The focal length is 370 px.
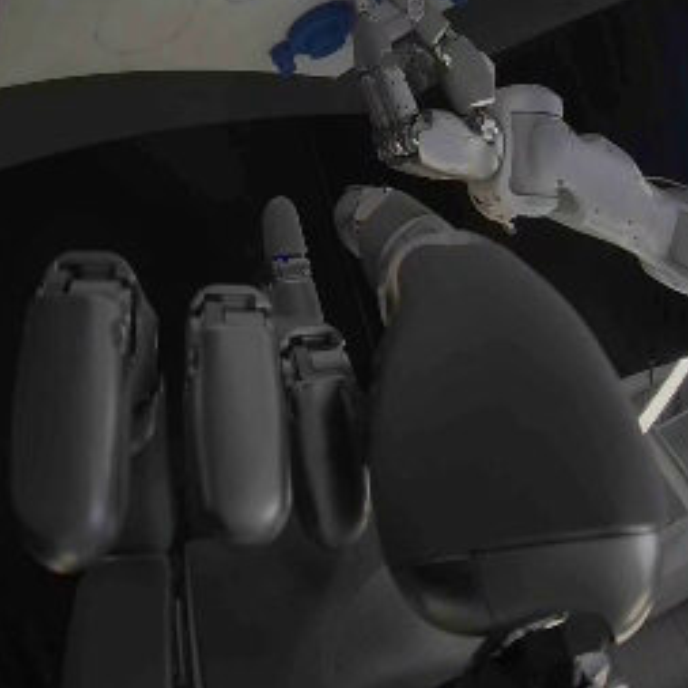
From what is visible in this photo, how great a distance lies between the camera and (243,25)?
0.216 m

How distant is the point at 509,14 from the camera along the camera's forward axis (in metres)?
0.395

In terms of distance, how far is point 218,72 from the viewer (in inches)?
10.58

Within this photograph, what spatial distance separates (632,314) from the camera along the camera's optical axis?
3.920ft

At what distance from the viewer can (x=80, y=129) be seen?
23.0 centimetres

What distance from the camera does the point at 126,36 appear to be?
0.162 metres

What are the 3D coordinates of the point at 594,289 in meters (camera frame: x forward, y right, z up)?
(1.160, 0.937, 0.141)

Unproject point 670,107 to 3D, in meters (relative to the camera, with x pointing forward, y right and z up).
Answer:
(0.843, 1.155, 0.634)

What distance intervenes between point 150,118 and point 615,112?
4.469ft

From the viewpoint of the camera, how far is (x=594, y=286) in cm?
114.6

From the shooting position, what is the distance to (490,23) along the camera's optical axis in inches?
16.08

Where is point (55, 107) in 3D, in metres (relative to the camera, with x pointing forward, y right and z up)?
(0.183, -0.202, 0.121)

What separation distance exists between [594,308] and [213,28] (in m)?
1.434

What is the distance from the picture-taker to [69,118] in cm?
20.7
